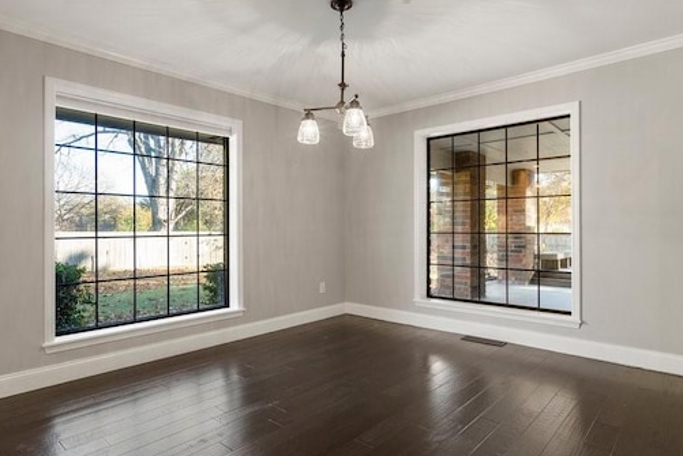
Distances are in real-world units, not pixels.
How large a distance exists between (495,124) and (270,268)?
2897mm

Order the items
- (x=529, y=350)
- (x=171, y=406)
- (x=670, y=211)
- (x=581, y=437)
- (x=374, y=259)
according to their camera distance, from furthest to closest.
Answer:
(x=374, y=259)
(x=529, y=350)
(x=670, y=211)
(x=171, y=406)
(x=581, y=437)

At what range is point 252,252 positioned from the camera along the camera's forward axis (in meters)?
4.63

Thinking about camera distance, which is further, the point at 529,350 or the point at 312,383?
the point at 529,350

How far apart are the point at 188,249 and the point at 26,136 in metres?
1.69

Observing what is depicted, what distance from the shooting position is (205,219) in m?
4.45

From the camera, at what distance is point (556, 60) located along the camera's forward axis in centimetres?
375

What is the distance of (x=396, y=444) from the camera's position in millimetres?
2343

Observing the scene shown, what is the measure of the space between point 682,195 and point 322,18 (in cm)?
309

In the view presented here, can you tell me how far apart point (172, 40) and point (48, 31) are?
87 cm

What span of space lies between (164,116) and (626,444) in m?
4.23

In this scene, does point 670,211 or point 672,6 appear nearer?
point 672,6

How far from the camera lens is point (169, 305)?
4147 mm

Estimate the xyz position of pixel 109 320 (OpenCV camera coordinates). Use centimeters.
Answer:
(-207, 82, 381)

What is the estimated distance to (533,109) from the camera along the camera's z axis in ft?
13.5

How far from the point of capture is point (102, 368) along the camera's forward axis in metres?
3.52

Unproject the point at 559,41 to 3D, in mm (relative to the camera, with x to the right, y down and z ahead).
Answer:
(1745, -1497, 3355)

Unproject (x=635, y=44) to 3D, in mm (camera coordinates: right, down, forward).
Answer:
(2398, -1501, 3412)

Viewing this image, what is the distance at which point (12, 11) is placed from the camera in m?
2.89

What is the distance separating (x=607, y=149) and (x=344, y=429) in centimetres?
319

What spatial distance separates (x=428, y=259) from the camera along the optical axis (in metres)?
5.07

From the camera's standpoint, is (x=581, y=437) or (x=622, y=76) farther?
(x=622, y=76)

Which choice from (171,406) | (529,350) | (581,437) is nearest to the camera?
(581,437)
